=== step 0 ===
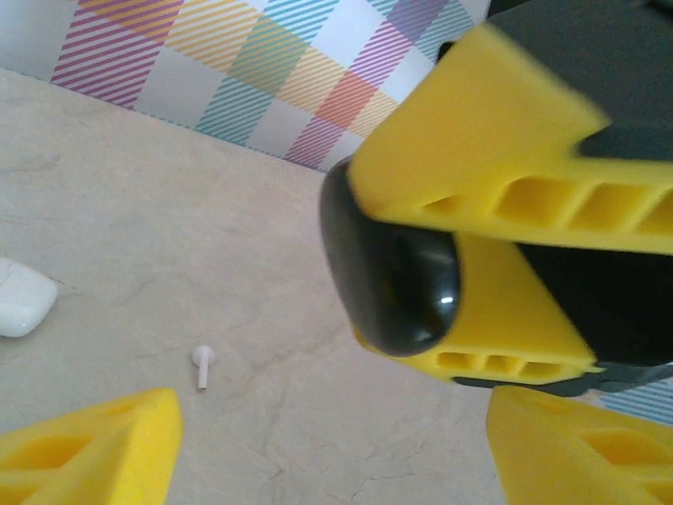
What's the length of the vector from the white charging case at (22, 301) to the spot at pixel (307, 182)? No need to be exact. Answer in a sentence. The distance separating the white charging case at (22, 301) and the spot at pixel (307, 182) is roughly 48 centimetres.
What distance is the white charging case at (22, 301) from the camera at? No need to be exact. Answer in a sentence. The distance from the camera to the white charging case at (22, 301) is 23 centimetres.
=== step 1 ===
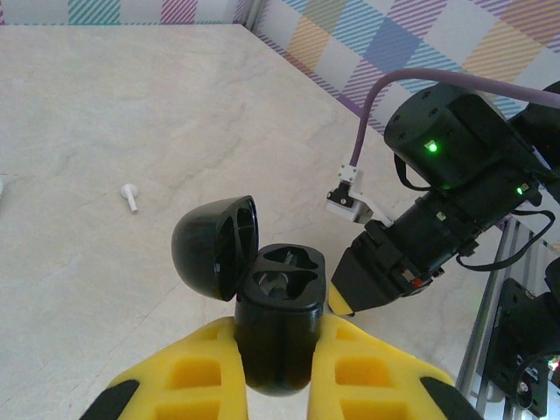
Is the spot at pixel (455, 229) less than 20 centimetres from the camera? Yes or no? No
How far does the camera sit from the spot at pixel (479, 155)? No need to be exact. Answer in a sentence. Seen from the camera, the spot at pixel (479, 155) lies at a depth of 25 centimetres.
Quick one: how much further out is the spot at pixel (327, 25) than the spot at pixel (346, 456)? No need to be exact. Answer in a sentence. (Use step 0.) The offset in depth of the spot at pixel (327, 25) relative to the spot at pixel (346, 456) is 22 centimetres.
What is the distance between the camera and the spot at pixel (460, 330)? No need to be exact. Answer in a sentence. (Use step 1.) As far as I can tell, the spot at pixel (460, 330) is 41 centimetres from the camera.
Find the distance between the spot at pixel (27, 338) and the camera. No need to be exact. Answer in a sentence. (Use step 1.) The scene depth at the spot at pixel (27, 338) is 24 centimetres.
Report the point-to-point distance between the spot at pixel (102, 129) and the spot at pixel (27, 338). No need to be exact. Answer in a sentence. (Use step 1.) A straight line from the spot at pixel (102, 129) to the spot at pixel (27, 338) would be 25 centimetres long.
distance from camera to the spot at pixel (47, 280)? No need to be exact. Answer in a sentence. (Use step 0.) The camera sees the spot at pixel (47, 280) at a depth of 25 centimetres.
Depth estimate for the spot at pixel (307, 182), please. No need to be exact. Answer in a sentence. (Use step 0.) Seen from the camera, the spot at pixel (307, 182) lies at a depth of 67 centimetres.
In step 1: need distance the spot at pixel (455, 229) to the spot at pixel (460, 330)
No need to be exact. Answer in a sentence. As the crow flies, the spot at pixel (455, 229) to the spot at pixel (460, 330) is 20 centimetres.
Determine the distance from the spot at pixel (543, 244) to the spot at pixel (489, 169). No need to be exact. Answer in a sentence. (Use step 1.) distance from the spot at pixel (543, 244) to the spot at pixel (489, 169) is roughly 53 centimetres
